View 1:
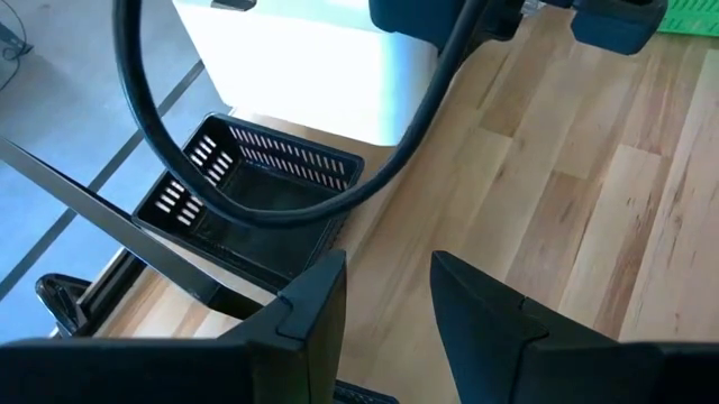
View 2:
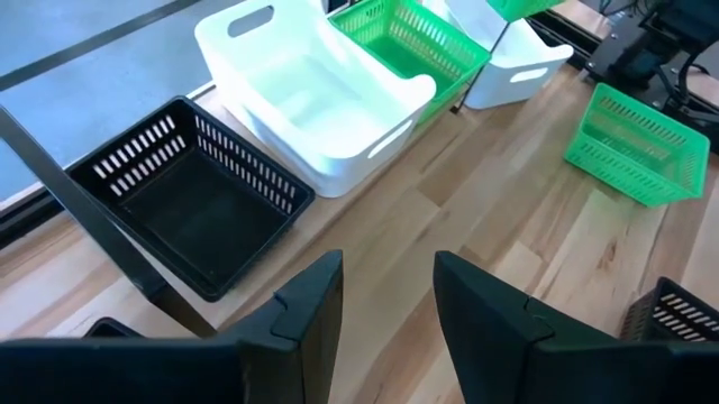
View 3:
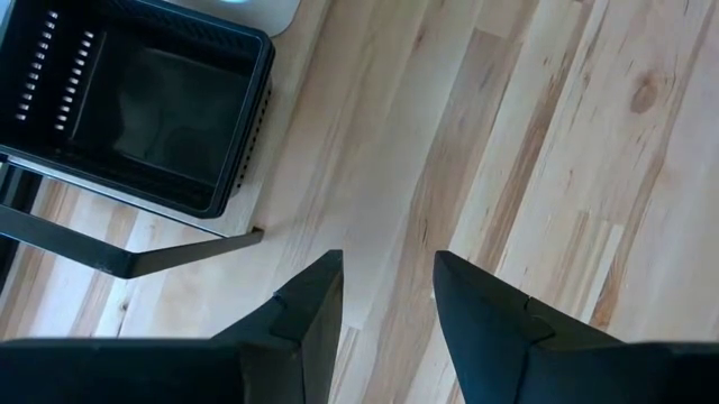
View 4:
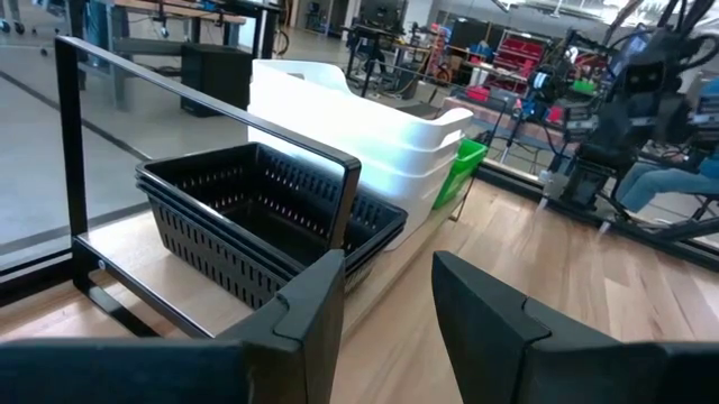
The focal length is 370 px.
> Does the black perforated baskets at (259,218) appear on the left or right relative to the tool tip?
Left.
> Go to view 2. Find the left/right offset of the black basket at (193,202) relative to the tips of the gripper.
Left by 170 mm.
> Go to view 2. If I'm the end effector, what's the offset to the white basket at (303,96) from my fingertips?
Left by 77 mm, up by 32 mm and forward by 331 mm.
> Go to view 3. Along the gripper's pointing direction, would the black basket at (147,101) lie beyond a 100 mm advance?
Yes.
